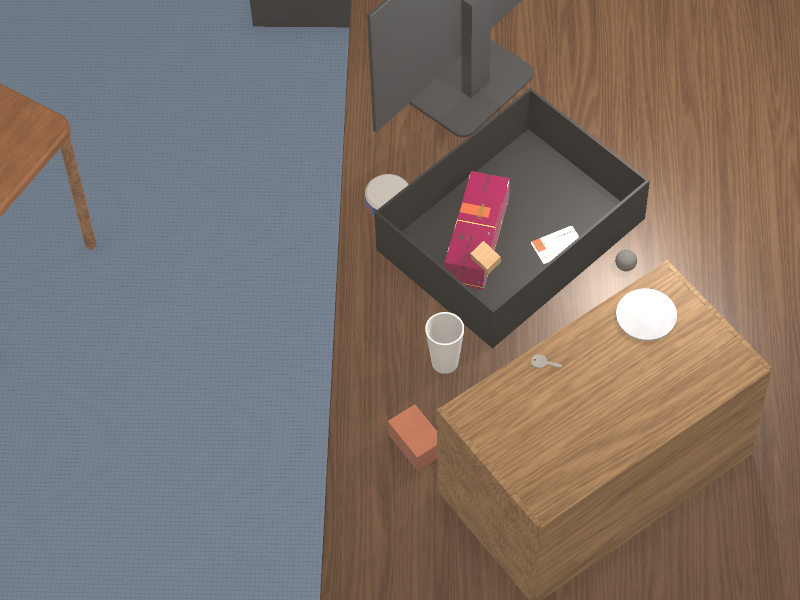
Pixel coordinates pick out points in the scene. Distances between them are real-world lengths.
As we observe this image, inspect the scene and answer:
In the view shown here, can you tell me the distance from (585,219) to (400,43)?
19.06 inches

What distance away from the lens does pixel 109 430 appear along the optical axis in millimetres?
4911

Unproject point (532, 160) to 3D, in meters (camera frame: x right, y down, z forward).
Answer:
(0.249, -0.262, 4.121)

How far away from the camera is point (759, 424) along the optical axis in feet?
12.490

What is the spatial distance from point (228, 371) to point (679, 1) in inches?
54.14

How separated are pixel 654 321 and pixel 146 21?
2.351m

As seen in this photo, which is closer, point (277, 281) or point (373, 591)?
point (373, 591)

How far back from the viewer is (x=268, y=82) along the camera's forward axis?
5439mm

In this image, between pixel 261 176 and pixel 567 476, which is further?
pixel 261 176

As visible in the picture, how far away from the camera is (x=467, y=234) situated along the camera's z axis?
3.954 m

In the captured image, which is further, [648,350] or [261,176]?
[261,176]

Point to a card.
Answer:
(554,243)

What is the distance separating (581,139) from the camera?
4.032m

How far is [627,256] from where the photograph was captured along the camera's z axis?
12.978 feet

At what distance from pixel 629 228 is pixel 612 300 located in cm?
42.9

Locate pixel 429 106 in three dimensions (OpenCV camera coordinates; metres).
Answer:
(0.056, -0.370, 4.187)

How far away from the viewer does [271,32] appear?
18.128 feet

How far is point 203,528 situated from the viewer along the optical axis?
477.3 cm
